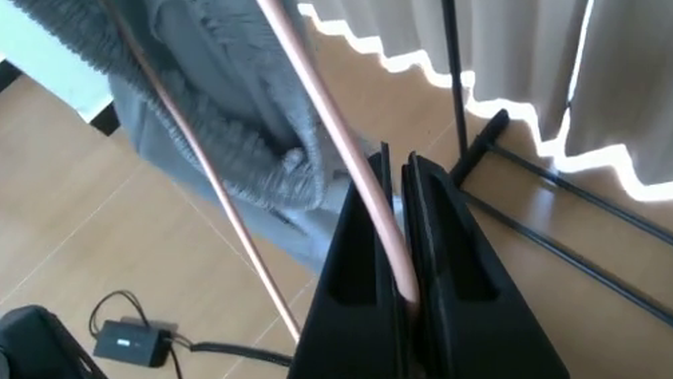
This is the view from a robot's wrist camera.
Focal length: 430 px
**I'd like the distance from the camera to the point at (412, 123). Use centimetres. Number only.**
129.7

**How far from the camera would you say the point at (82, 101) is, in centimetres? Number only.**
158.6

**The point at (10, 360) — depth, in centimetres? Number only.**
41.2

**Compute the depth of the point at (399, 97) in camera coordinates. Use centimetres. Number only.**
135.1

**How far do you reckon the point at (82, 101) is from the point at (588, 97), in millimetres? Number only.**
1598

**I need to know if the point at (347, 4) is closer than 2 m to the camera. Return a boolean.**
True

